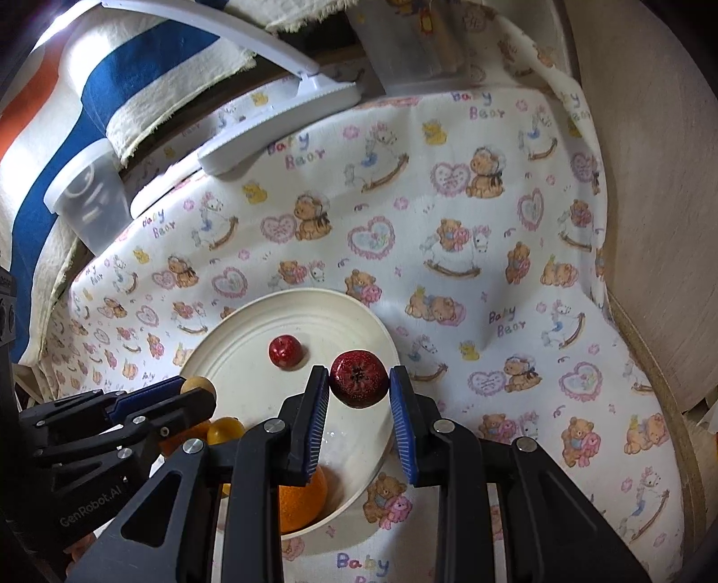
(1) Would a camera move just long enough to touch the small red fruit at (285, 352) be too short to touch the dark red fruit at (359, 379)? Answer in JSON.
Solution: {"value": "no"}
(2) Towing the dark red fruit at (359, 379) and the small red fruit at (285, 352) away from the lens together, is the small red fruit at (285, 352) the trailing one? Answer in JSON.
Solution: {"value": "no"}
